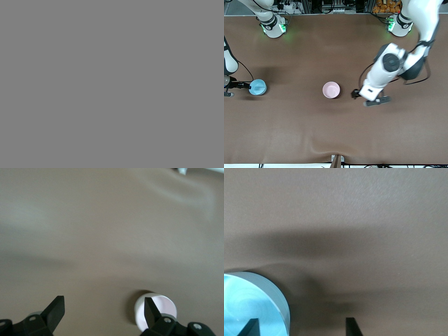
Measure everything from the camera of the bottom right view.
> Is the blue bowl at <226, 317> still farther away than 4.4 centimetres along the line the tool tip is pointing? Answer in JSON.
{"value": true}
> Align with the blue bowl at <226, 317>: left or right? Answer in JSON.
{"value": "left"}
